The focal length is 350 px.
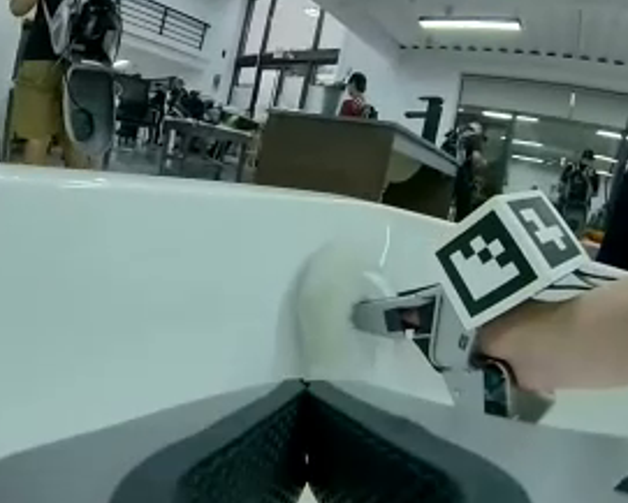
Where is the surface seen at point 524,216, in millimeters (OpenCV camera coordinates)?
(136, -20, 206)

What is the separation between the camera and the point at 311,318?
0.334m

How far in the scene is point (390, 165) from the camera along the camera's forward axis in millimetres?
891

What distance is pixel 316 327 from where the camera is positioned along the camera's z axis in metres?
0.335

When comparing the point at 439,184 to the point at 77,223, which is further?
the point at 439,184

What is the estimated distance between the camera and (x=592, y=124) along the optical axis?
4.046m

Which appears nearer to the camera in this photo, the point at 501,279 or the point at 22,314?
the point at 22,314

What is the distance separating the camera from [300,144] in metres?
0.995

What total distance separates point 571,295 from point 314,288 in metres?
0.213

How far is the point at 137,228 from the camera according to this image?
0.198 m

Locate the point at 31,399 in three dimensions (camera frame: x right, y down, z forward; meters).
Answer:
(-0.154, 0.085, 0.156)

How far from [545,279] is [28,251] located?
28.5 cm

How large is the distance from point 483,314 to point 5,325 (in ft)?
0.889

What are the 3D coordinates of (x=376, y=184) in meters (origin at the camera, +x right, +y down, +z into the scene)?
(0.163, -0.173, 0.888)

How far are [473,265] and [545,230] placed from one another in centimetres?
5.6

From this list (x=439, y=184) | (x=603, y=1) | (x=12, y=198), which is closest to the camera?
(x=12, y=198)

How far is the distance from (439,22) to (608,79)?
266.6 cm

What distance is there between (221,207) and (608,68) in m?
5.881

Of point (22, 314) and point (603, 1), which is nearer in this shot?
point (22, 314)

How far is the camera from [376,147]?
34.50 inches

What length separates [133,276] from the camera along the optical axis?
7.84 inches

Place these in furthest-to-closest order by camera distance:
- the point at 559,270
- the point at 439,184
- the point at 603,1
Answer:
the point at 603,1, the point at 439,184, the point at 559,270

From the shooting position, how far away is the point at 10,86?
1665mm
